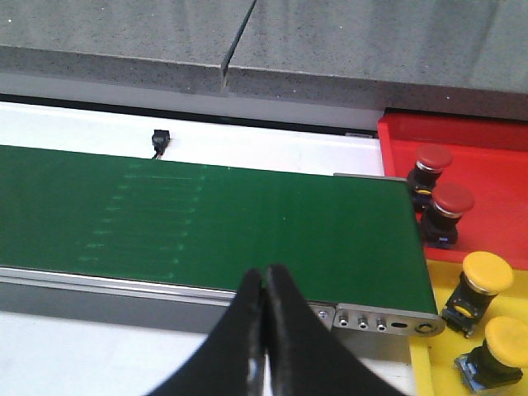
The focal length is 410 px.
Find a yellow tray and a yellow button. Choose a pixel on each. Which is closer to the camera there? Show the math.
Yellow tray: pixel (437, 377), depth ≈ 33.8 cm
Yellow button: pixel (506, 333), depth ≈ 28.8 cm
Depths: 28.8 < 33.8
Closer: yellow button
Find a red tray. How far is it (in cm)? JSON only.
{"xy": [488, 148], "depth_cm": 56.5}
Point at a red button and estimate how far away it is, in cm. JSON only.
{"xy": [451, 197], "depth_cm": 38.2}
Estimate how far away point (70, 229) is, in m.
0.358
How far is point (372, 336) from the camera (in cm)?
34.9
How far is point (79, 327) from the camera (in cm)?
36.8
